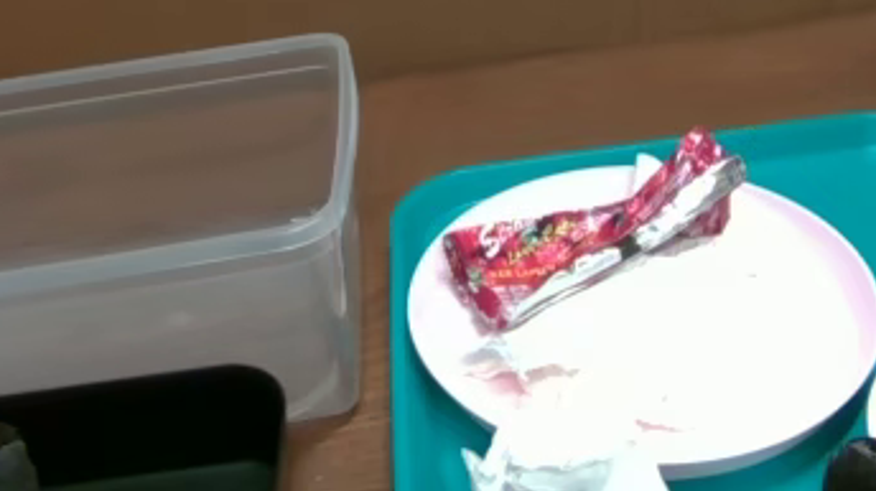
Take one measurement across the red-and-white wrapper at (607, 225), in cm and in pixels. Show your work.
Real size ≈ 13.8 cm
Edge pixels: (456, 288), (741, 170)
Size in pixels = √((741 - 456)² + (288 - 170)²) = 308 px
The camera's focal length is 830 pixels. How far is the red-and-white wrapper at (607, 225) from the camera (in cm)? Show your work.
Distance from the camera = focal length × real size / size in pixels = 830 × 13.8 / 308 = 37.2 cm
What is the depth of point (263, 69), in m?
0.420
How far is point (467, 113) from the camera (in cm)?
55.5
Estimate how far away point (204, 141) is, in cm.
43.9
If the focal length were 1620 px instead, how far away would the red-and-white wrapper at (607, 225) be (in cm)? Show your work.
Distance from the camera = focal length × real size / size in pixels = 1620 × 13.8 / 308 = 72.6 cm
